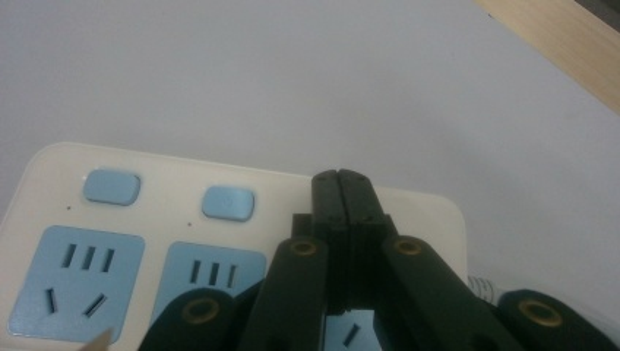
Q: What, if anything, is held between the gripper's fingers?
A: Nothing visible; the fingers are closed together.
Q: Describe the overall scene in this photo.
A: A black gripper with its fingers together reaches over a white power strip with blue sockets and blue buttons. The strip lies on a plain pale grey surface, with a ribbed cord fitting at its right end. A light wood-coloured edge crosses the upper right corner.
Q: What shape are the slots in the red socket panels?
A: The socket panels are blue; their slots are narrow and straight.
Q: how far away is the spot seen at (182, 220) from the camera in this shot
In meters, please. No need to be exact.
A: 0.11
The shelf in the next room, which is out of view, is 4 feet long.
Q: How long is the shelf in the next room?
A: The shelf in the next room is 4 feet long.
